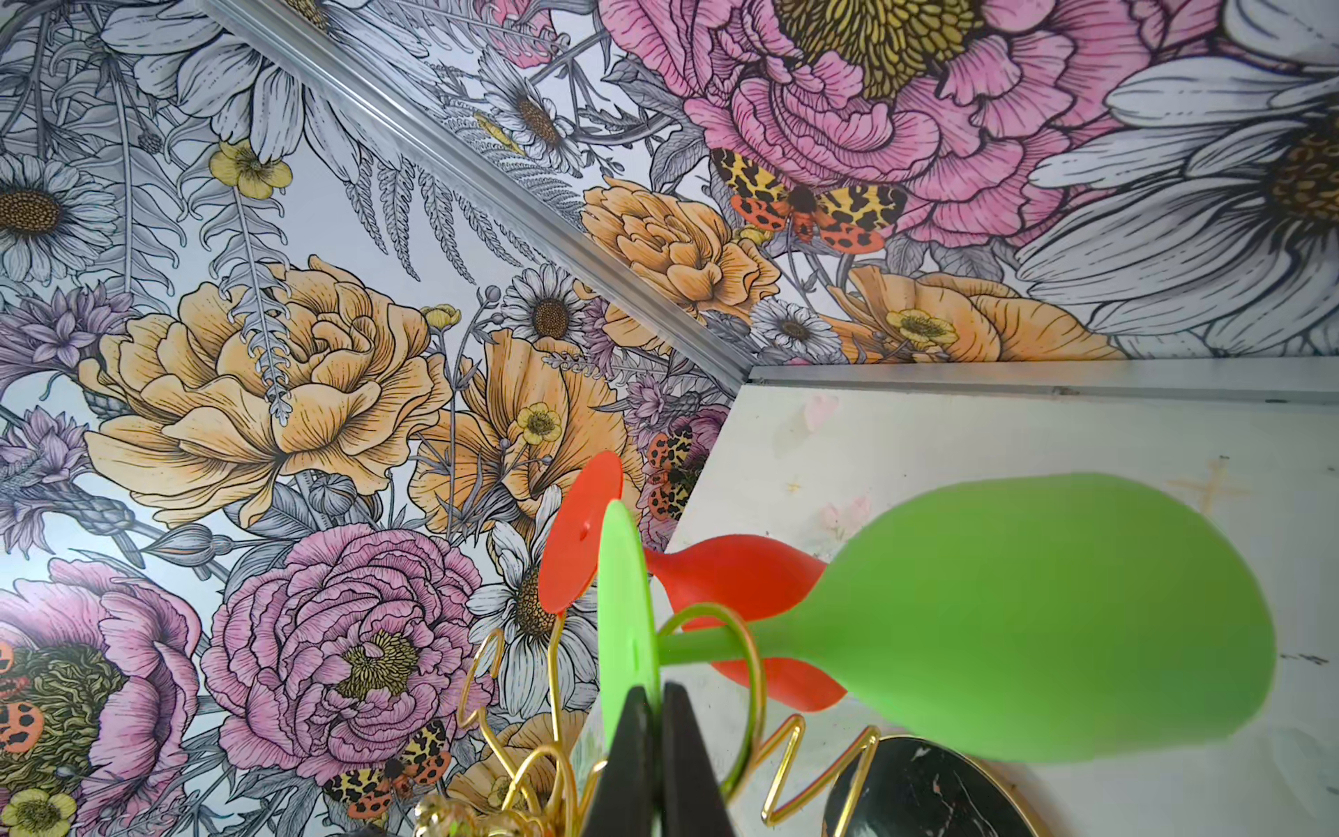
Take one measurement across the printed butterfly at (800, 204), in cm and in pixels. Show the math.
Actual size ≈ 13.4 cm
Edges: (734, 190), (893, 224)
Size in the image = √((893 - 734)² + (224 - 190)²) = 163 px
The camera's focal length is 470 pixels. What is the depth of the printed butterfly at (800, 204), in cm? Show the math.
Depth = focal length · actual size / size in the image = 470 · 13.4 / 163 = 38.6 cm
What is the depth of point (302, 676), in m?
0.601
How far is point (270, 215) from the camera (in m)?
0.529
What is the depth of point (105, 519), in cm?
50.5
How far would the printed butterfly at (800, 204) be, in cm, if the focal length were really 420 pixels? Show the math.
Depth = focal length · actual size / size in the image = 420 · 13.4 / 163 = 34.5 cm
